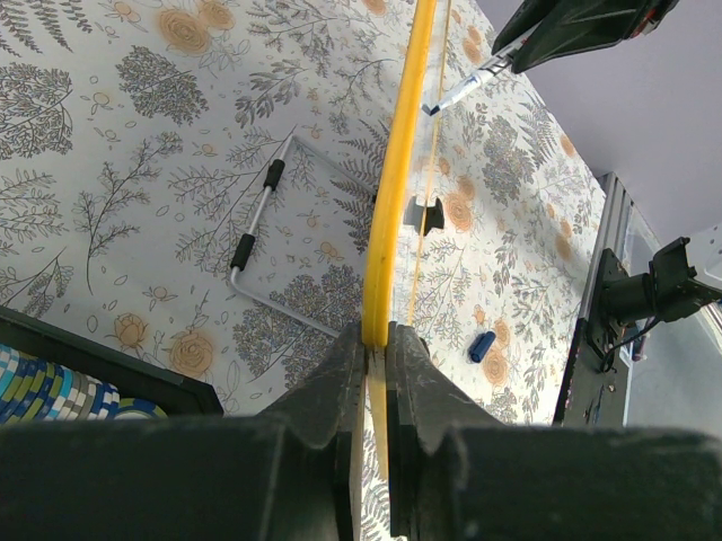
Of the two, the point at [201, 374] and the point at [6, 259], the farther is the point at [201, 374].
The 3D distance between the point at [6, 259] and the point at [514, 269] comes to 484 millimetres.
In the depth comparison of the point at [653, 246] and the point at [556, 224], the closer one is the point at [556, 224].
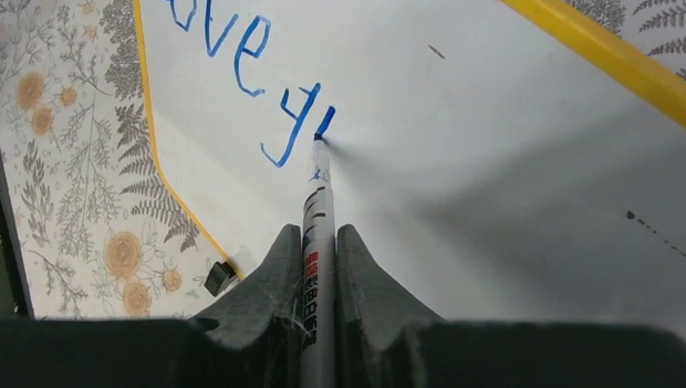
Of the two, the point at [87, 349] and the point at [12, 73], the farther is the point at [12, 73].
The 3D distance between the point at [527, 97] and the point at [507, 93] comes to 5 millimetres.
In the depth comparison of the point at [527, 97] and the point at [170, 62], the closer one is the point at [527, 97].
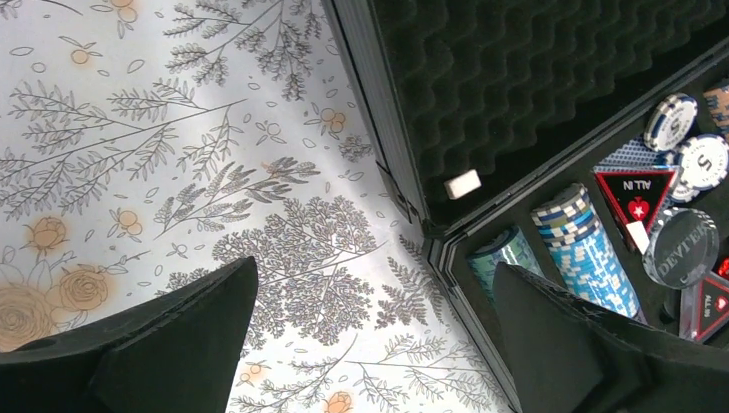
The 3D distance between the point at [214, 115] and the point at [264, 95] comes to 34 millimetres.
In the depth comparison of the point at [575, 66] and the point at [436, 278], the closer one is the point at [575, 66].
